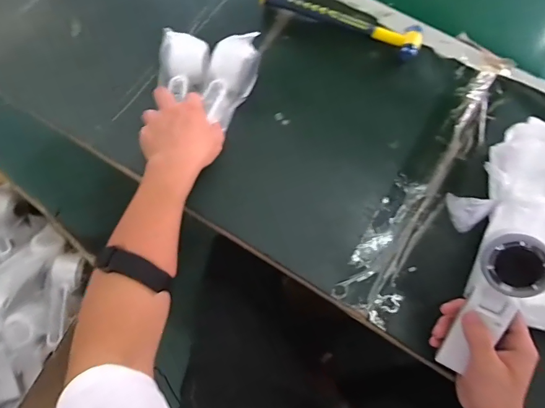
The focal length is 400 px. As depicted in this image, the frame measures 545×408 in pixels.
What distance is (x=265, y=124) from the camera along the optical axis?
27.73 inches

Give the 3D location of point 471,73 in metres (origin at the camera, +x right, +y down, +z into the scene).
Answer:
(0.292, -0.193, 0.611)

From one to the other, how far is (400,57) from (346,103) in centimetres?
9.8

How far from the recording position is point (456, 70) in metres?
0.613

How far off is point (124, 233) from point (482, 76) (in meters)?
0.535

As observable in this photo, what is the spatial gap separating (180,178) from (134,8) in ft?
1.269

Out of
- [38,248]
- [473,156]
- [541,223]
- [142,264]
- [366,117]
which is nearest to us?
[142,264]

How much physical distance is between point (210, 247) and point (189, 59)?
12.51 inches

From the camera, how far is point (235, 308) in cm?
68.1

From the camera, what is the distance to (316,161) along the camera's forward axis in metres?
0.696

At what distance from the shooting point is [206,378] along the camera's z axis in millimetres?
631

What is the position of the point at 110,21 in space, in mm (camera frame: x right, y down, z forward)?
(-266, -300, 647)

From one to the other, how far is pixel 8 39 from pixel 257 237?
0.512 metres

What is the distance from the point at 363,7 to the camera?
64.5 centimetres

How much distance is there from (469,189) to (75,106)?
624mm

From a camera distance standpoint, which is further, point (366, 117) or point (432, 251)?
point (366, 117)

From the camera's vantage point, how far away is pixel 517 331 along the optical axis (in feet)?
1.350

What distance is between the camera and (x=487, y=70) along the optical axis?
0.614 m

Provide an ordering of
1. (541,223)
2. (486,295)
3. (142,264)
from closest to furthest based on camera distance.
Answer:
(142,264) → (486,295) → (541,223)

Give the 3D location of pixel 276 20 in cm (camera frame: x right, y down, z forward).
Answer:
(0.5, -28.3, 62.2)

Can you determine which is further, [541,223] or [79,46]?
[79,46]

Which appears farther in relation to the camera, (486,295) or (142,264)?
(486,295)

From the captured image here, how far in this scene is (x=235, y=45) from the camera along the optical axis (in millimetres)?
515
